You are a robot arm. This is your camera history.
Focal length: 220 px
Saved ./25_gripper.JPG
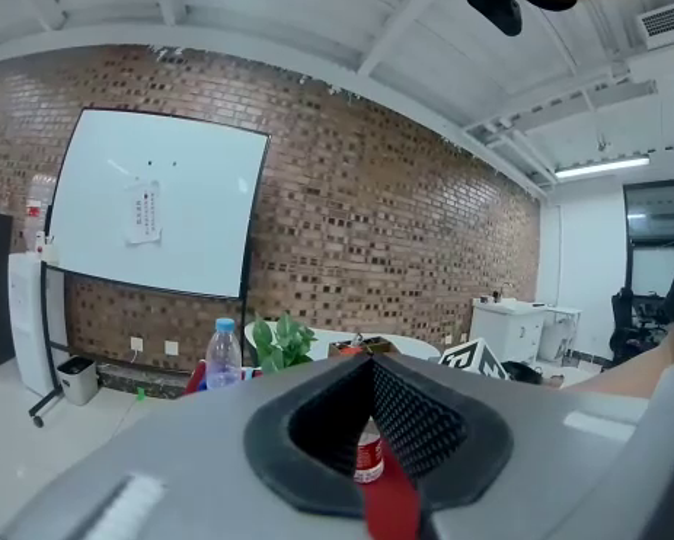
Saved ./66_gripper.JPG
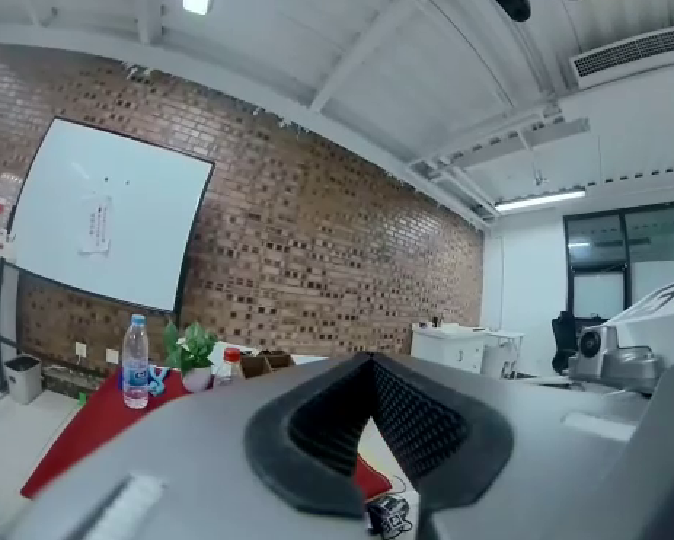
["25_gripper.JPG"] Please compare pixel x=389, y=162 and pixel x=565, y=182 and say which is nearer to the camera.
pixel x=389, y=162
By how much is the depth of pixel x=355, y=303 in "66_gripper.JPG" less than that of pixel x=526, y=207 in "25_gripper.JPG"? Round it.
0.4 m
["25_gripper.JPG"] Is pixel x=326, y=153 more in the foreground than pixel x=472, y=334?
yep
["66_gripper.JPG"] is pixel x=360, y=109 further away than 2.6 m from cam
nope
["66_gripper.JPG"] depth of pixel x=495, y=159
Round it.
1.9 m
